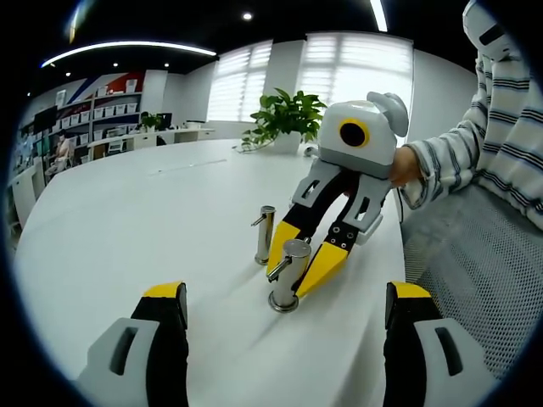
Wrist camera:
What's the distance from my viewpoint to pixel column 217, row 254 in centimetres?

18.4 cm.

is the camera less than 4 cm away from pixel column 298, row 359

No.

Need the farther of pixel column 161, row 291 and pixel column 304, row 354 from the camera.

Pixel column 304, row 354.

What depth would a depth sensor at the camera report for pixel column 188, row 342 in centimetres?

8.8 cm.

